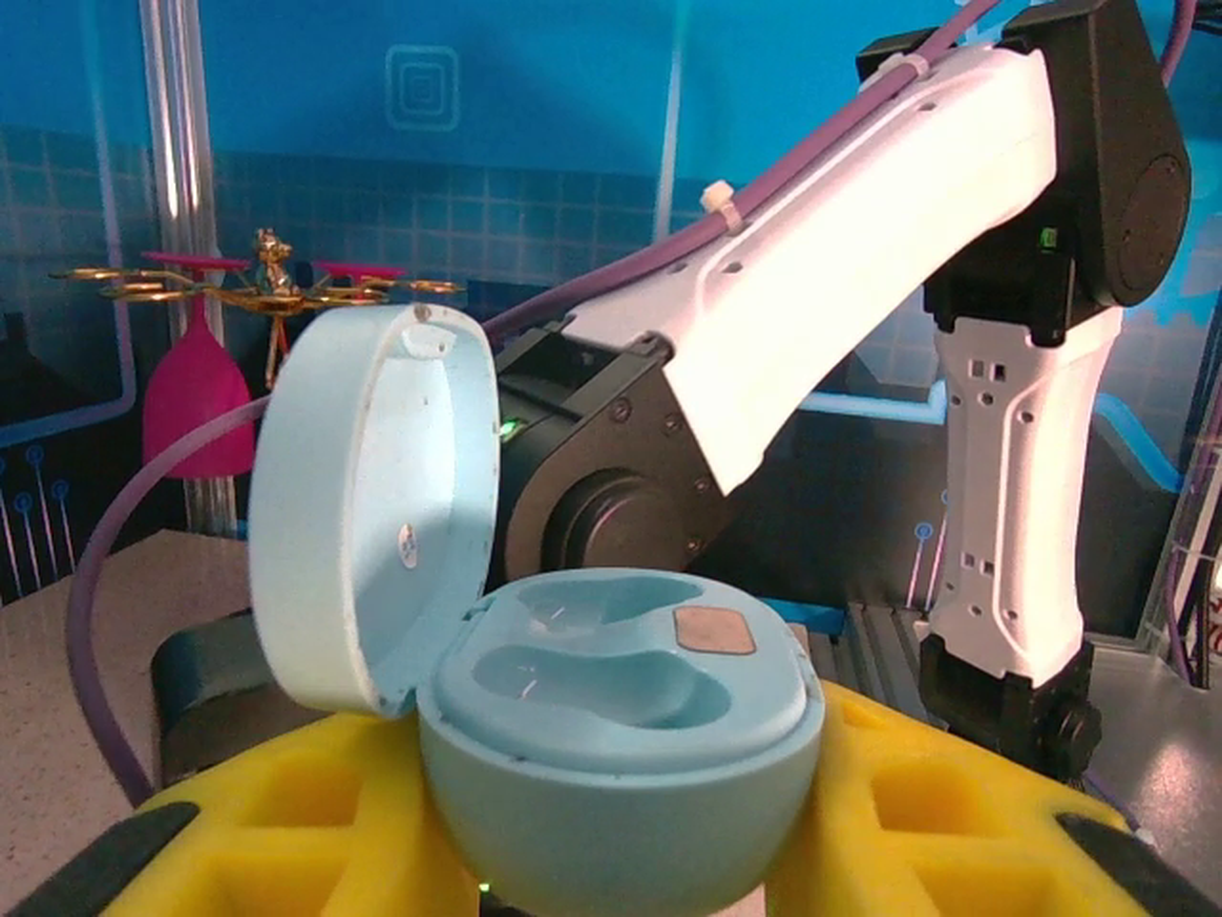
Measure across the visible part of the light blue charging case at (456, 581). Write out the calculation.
True span ≈ 6.3 cm
Endpoints: (272, 402), (763, 878)
Apparent span = sqrt((763 - 272)^2 + (878 - 402)^2) = 684 px
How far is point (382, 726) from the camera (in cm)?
7.8
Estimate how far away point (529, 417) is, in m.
0.191
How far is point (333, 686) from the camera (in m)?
0.068
